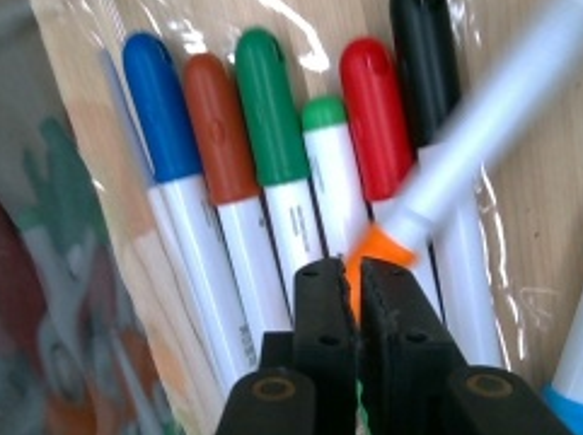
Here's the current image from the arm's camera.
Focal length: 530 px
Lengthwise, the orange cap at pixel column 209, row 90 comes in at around 4 cm.
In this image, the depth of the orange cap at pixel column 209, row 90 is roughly 16 cm.
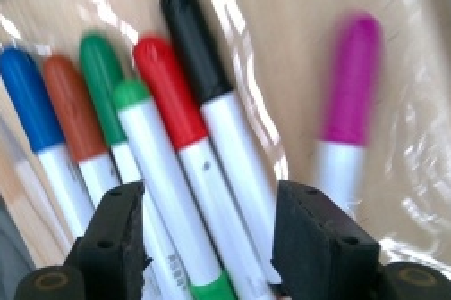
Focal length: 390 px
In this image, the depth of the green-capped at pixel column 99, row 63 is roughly 16 cm.
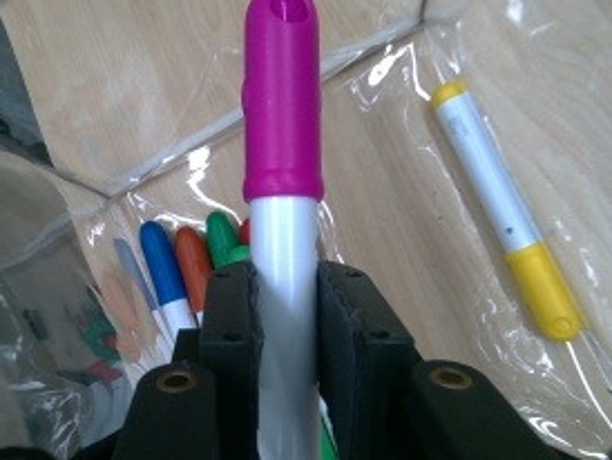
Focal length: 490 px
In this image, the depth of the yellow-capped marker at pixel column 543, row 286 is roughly 22 cm.
